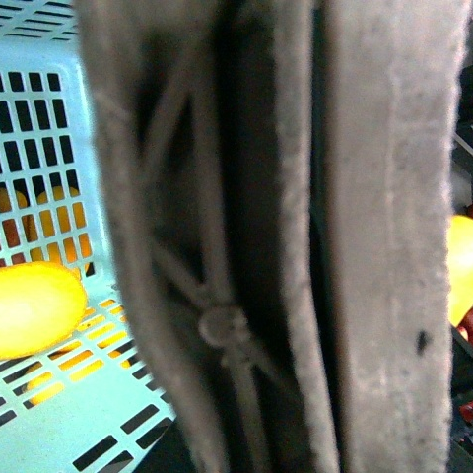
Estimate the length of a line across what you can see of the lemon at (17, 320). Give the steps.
Real size ≈ 6.0 cm
Edge pixels: (6, 266), (25, 356)
Size in the image = √((25 − 6)² + (356 − 266)²) = 92 px
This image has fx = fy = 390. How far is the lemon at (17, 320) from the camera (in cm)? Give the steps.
Distance from the camera = focal length × real size ÷ size in the image = 390 × 6.0 ÷ 92 = 25.4 cm
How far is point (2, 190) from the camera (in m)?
0.276
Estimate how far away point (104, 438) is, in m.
0.229
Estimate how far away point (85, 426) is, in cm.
23.5
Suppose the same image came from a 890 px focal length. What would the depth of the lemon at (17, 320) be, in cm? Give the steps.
Distance from the camera = focal length × real size ÷ size in the image = 890 × 6.0 ÷ 92 = 58.0 cm
